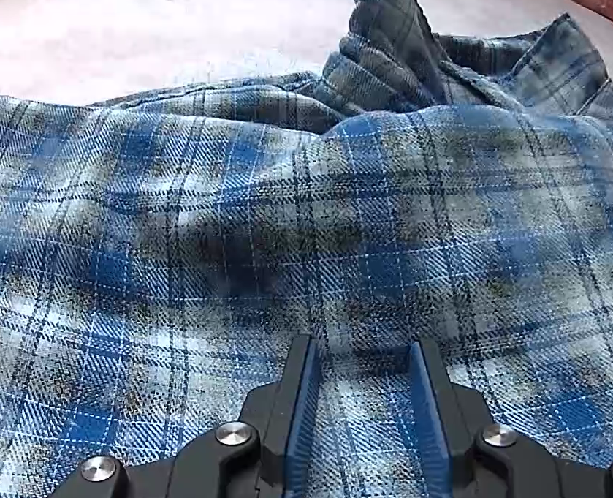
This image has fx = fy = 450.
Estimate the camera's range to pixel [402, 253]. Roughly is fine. 0.13 meters
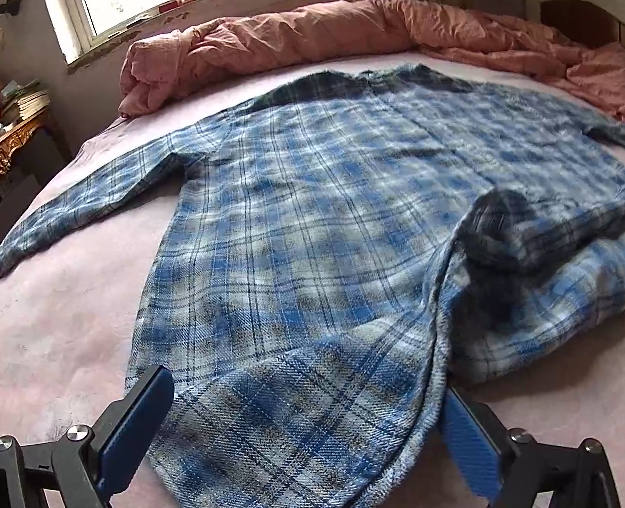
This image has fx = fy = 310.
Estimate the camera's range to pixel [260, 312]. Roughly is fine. 0.17 meters
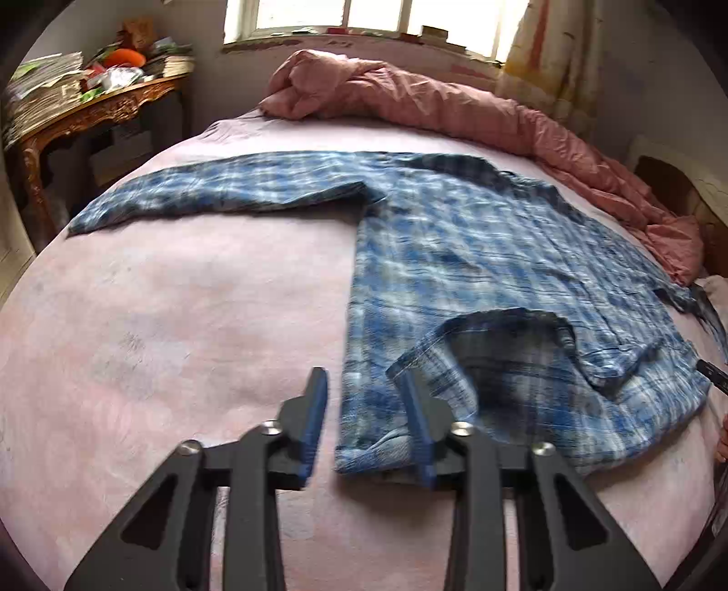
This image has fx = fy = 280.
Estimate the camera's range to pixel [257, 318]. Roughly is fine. 0.18 meters
